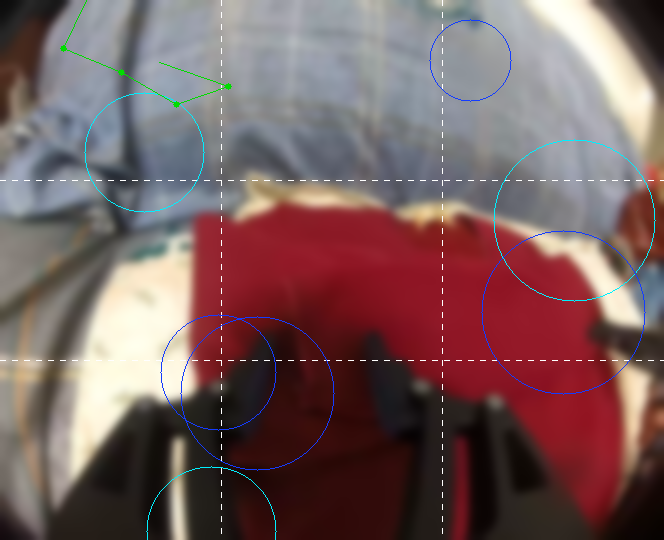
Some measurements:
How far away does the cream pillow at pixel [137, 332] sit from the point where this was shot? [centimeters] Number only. 13.7
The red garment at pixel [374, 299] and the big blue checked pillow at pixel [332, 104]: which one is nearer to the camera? red garment
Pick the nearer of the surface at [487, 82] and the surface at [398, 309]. surface at [398, 309]
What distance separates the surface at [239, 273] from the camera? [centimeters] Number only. 13.0
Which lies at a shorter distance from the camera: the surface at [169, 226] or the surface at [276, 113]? surface at [276, 113]
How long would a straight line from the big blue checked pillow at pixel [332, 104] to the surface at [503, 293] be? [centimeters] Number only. 22.3
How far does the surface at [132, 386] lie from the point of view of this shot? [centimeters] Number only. 11.2
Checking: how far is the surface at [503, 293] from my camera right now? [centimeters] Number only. 16.2
